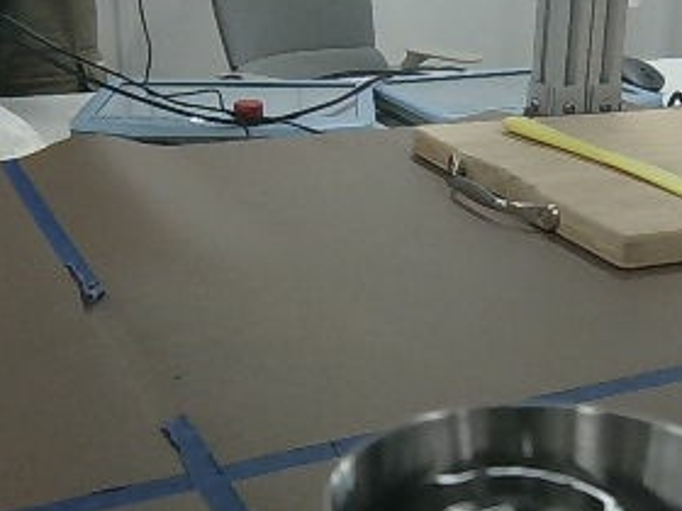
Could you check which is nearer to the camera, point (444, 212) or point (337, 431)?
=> Point (337, 431)
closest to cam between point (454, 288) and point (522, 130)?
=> Point (454, 288)
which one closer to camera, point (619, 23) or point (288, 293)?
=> Point (288, 293)
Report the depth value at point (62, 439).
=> 37.6 cm
